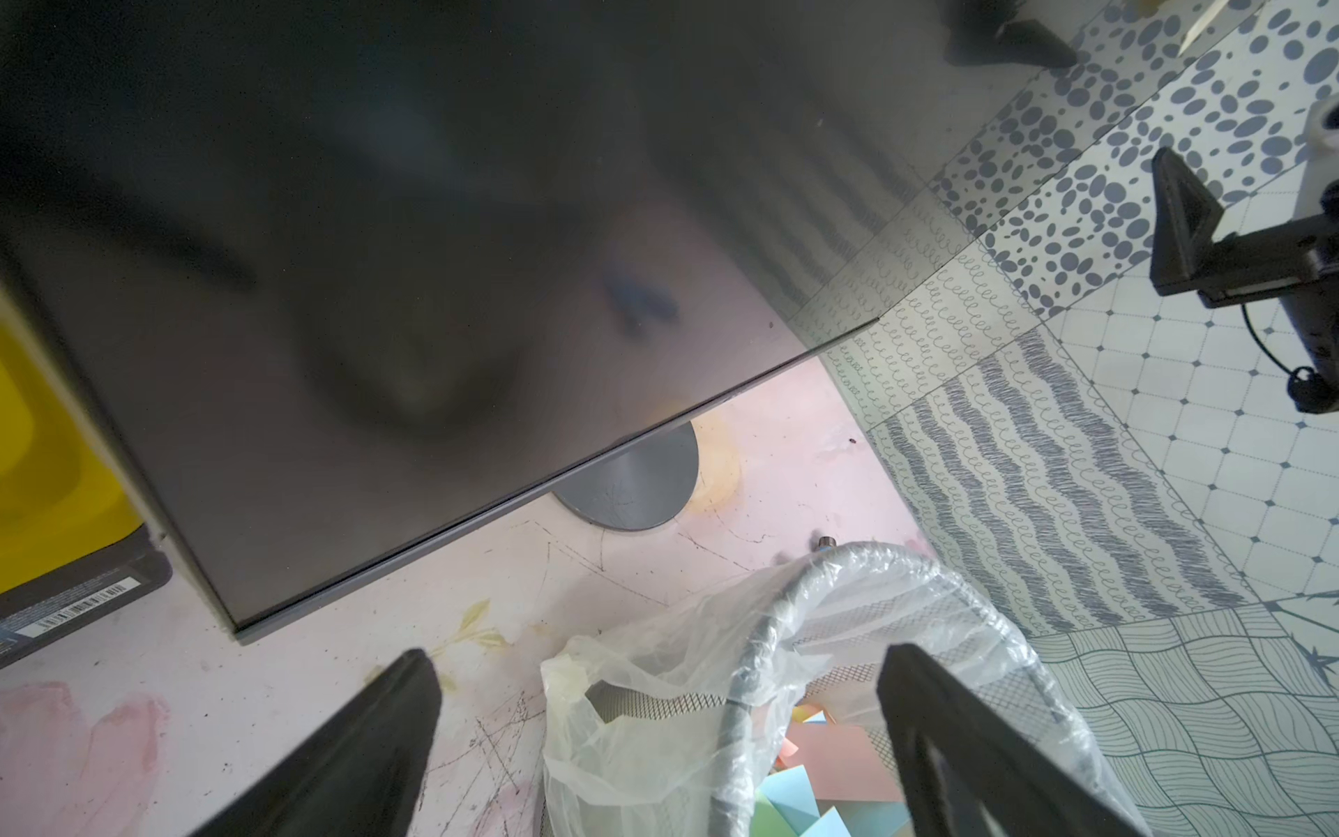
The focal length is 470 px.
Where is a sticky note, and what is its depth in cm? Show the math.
Position in the image: (848, 774)
Opposite edges: (842, 800), (843, 725)
Span in the image = sqrt((843 - 842)^2 + (800 - 725)^2) = 75 px
Physical span ≈ 4.6 cm
Distance = focal length * physical span / span in the image = 470 * 4.6 / 75 = 28.8 cm
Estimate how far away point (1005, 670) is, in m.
0.246
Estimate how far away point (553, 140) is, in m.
0.069
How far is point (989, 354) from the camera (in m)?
0.679
